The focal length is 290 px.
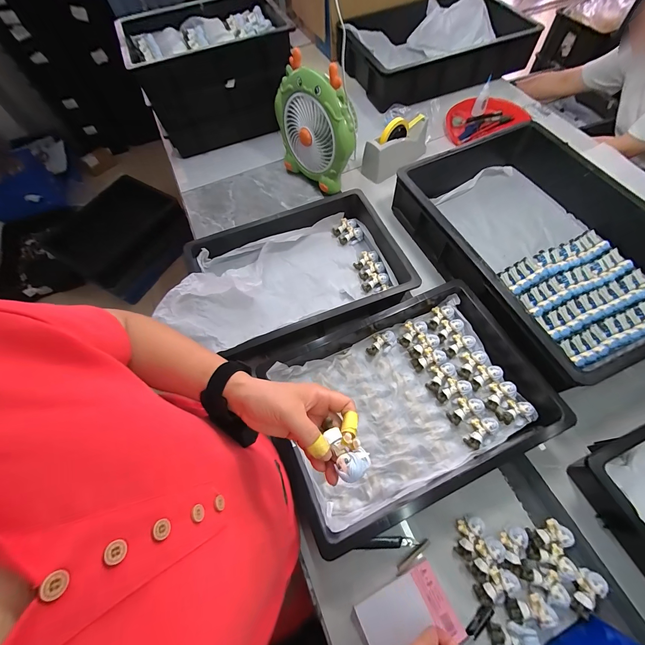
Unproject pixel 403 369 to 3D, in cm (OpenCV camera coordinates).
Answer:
(15.8, 9.1, 56.8)

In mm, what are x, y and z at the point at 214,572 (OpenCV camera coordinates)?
(-76, 176, 206)

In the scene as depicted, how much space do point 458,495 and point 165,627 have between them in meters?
0.482

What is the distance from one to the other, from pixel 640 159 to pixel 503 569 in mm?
1136

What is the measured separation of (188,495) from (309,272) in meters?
0.575

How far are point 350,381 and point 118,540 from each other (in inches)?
16.99

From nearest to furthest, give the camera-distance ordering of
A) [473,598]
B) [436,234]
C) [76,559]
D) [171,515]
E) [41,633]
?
[41,633] → [76,559] → [171,515] → [473,598] → [436,234]

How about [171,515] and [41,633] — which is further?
[171,515]

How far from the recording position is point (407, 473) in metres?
0.490

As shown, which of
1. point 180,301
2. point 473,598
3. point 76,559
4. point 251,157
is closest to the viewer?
point 76,559

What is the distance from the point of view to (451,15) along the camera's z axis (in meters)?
1.073

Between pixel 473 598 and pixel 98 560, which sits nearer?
pixel 98 560

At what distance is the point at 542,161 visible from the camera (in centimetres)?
75.8

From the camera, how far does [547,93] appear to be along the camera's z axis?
1070mm

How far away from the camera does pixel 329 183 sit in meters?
0.854

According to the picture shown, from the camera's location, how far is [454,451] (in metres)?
0.501

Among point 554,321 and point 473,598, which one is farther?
point 554,321

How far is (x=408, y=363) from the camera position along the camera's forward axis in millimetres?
581

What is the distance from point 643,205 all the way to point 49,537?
983mm

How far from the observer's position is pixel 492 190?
31.67 inches

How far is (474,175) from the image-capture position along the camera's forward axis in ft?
2.659

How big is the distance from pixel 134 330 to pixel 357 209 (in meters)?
0.587

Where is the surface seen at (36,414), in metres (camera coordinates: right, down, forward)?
(-0.171, 0.055, 0.175)
